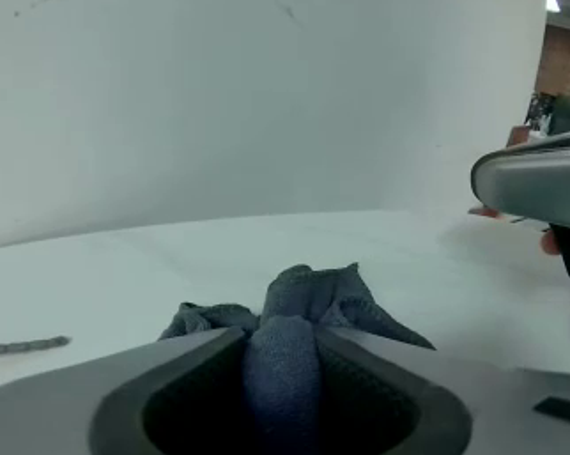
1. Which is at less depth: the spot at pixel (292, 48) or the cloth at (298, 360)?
the cloth at (298, 360)
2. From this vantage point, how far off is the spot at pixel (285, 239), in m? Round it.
0.19 metres
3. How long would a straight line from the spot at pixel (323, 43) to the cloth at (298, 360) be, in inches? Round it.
11 inches
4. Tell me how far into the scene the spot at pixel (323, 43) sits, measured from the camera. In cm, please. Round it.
23 centimetres
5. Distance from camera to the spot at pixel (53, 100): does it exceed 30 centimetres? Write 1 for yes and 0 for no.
0
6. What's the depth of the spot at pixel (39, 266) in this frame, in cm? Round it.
15 centimetres
